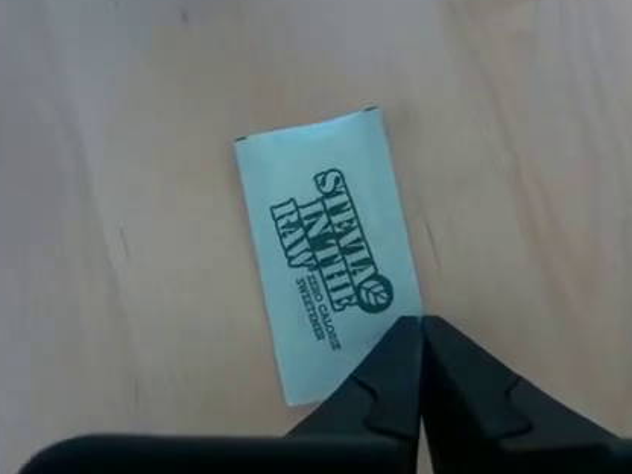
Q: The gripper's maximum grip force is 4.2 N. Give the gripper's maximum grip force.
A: 4.2 N
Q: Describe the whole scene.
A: A pale green Stevia In The Raw sweetener packet lies flat on a light wooden surface, with its dark green lettering running along its length. The black fingers of a gripper reach in from the bottom edge, their tips close together by the packet's lower right side. Nothing else is on the visible part of the surface.
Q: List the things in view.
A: Stevia sachet, pale wooden surface, black gripper
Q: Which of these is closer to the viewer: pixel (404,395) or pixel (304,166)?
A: pixel (404,395)
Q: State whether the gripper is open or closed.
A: Closed or nearly closed
